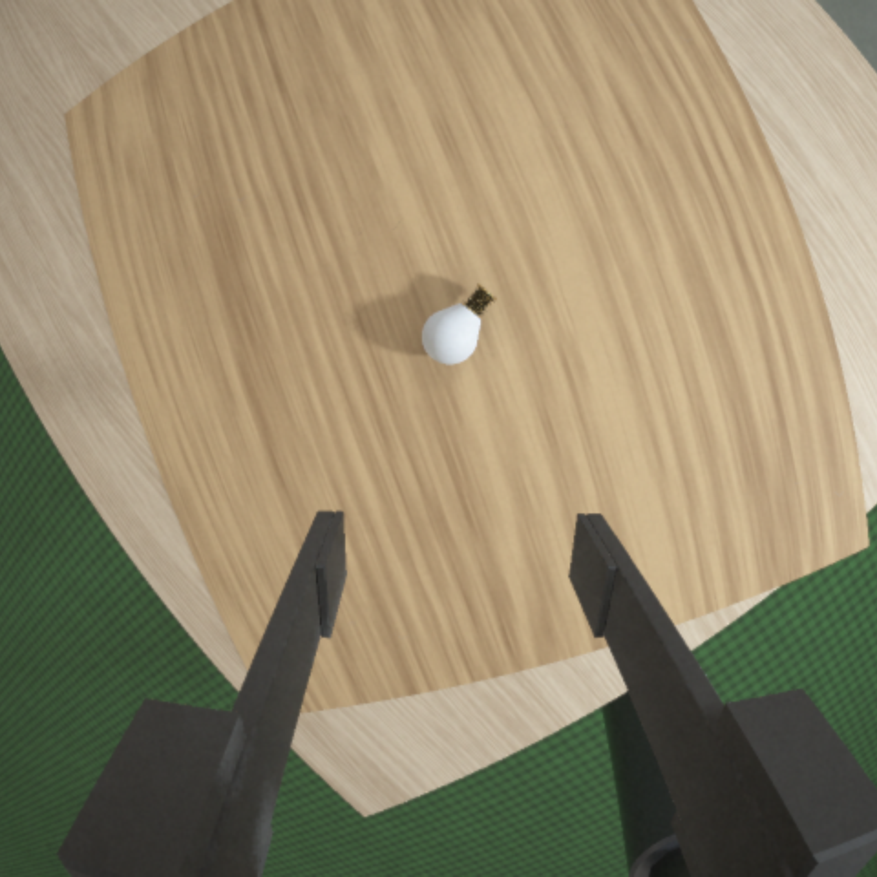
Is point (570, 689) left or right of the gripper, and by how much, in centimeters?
7.1 to the right
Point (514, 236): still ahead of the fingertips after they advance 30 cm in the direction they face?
Nope.
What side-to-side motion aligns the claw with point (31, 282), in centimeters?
27.3 to the left
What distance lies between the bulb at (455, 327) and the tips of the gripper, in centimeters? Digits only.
11.5
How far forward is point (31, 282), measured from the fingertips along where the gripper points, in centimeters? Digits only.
17.7
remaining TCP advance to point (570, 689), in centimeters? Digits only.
9.5
